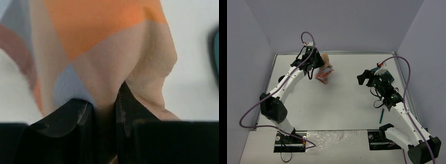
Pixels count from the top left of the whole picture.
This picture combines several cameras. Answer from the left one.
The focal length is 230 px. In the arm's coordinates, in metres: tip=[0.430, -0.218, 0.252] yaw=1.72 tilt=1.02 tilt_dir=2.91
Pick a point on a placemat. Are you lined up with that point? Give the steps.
Placemat: at (90, 13)
Where the gripper would land, going straight down: (37, 72)
Gap right in the image ≈ -0.021 m (measured in the arm's xy plane; from this camera angle, the point appears right of the landing spot)
Gap up in the image ≈ 0.040 m
Image right, in the arm's axes = (cos(yaw), sin(yaw)) = (cos(1.72), sin(1.72)) = (-0.149, 0.989)
Image up, in the arm's axes = (-sin(yaw), cos(yaw)) = (-0.989, -0.149)
Move = gap right × image right + gap up × image up = -0.021 × (-0.149, 0.989) + 0.040 × (-0.989, -0.149) = (-0.036, -0.027) m
Target = tip + move = (0.430, -0.218) + (-0.036, -0.027) = (0.394, -0.245) m
Length of the move = √((-0.036)² + (-0.027)²) = 0.045 m
Lined up (within 0.02 m)? 0.045 ≥ 0.02, so no
